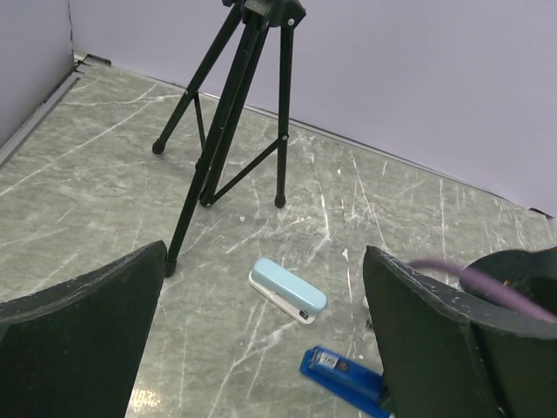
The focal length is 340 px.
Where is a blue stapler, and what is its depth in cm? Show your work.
Position in the image: (285, 289)
Endpoints: (252, 268), (319, 313)
Size in the image = √((319 - 252)² + (313 - 268)²) = 81 px
Real size ≈ 10.0 cm
Depth = focal length · real size / size in the image = 340 · 10.0 / 81 = 42.0 cm
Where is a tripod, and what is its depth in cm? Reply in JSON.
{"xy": [259, 15], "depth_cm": 27.6}
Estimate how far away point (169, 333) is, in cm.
39.0
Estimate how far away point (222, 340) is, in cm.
40.5
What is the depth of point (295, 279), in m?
0.44
